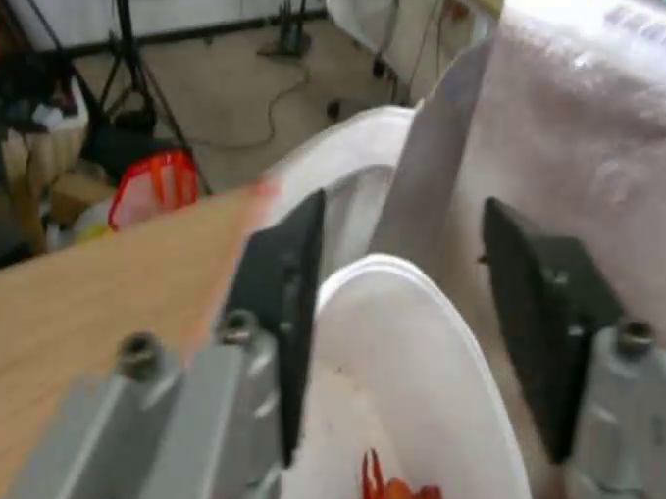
Which is the more distant of the point at [178, 40] and the point at [218, 126]? Tell me briefly. -> The point at [178, 40] is farther.
distance camera the point at [650, 76]
Roughly is fine. Tell me briefly. -> Roughly 29 centimetres.
I'm trying to figure out if the point at [62, 372] or the point at [35, 37] is closer to the camera. Which? Tell me briefly. -> The point at [62, 372] sits closer.
Depth reading at the point at [542, 172]? Roughly is fine. Tell me briefly. -> Around 35 centimetres.
Please compute the straight-line distance between the point at [218, 126] and the point at [542, 172]. Roughly is fine. Tell me briefly. -> Estimated: 219 centimetres.
How much distance lies between the point at [178, 40] and the point at [400, 27], point to point? Roughly is fine. Tell me briefly. -> Approximately 161 centimetres.
i need the depth for the point at [400, 27]
Roughly is fine. Tell me briefly. -> It's 184 centimetres away.
